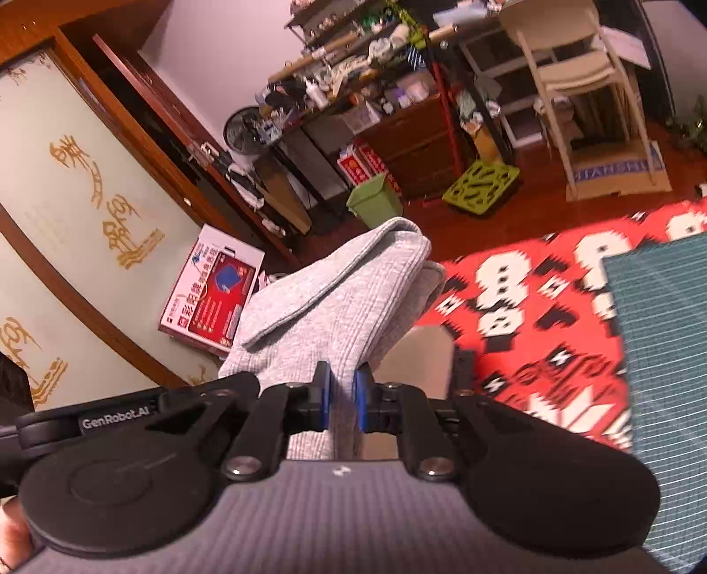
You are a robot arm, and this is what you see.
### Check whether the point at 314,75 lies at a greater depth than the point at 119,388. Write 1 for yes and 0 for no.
1

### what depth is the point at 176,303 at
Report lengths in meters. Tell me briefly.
Roughly 1.26 meters.

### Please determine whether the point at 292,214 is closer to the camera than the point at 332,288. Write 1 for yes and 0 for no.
0

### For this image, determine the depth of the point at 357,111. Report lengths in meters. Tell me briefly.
Somewhere near 1.53 meters.

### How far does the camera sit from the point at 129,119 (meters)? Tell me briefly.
That's 1.23 meters.

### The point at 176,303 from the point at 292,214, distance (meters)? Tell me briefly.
I get 1.41 meters.

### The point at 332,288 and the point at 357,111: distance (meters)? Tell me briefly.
Looks like 1.64 meters.

